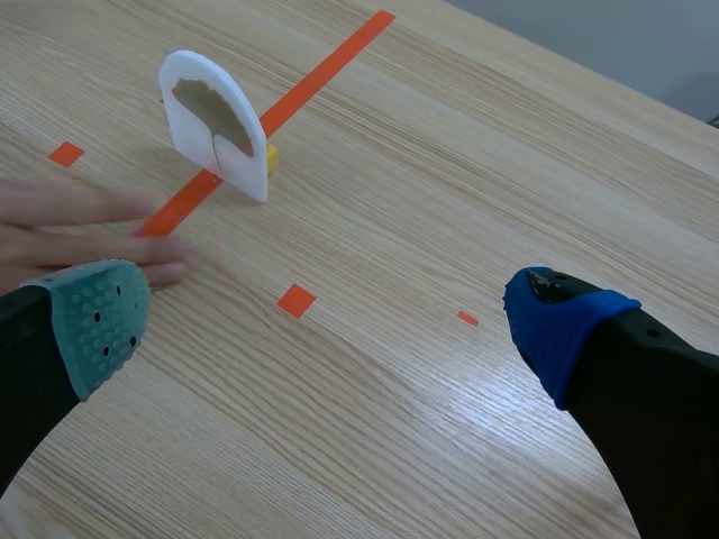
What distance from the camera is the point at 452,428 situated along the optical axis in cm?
27.5

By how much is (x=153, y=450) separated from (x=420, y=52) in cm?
41.3

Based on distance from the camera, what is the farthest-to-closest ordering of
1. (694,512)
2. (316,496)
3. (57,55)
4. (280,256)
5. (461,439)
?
(57,55)
(280,256)
(461,439)
(316,496)
(694,512)

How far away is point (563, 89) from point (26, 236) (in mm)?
464

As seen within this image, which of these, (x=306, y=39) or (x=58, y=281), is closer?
(x=58, y=281)

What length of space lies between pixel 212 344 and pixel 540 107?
36.4 centimetres

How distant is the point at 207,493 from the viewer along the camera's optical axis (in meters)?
0.244

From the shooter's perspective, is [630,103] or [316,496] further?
[630,103]

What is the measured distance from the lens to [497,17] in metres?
1.279

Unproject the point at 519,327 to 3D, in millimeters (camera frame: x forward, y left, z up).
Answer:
(106, -37, -15)

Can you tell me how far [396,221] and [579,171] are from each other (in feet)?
0.591

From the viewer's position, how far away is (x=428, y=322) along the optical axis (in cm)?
30.6

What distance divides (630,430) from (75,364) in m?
0.106

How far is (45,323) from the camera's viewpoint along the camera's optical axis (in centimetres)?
8.0

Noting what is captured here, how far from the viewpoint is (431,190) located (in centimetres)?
36.0

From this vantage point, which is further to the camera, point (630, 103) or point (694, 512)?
point (630, 103)

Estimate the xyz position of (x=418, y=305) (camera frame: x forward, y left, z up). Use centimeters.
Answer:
(31.1, -3.6, -2.7)

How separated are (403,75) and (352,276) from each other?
0.728 feet

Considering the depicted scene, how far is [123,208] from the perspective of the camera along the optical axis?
281 mm

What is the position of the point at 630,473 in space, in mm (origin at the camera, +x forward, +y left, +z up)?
(78, -47, -37)

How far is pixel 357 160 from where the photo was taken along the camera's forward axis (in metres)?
0.365

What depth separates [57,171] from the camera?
326mm

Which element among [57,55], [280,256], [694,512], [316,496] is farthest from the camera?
[57,55]
